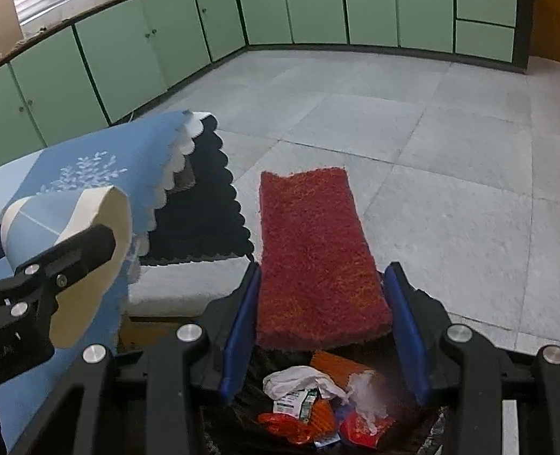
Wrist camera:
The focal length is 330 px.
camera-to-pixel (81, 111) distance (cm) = 156
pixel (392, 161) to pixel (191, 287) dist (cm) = 76
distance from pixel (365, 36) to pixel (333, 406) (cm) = 208
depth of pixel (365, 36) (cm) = 182
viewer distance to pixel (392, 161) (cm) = 106
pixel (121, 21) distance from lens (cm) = 151
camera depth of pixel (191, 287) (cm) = 88
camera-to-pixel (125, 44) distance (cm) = 160
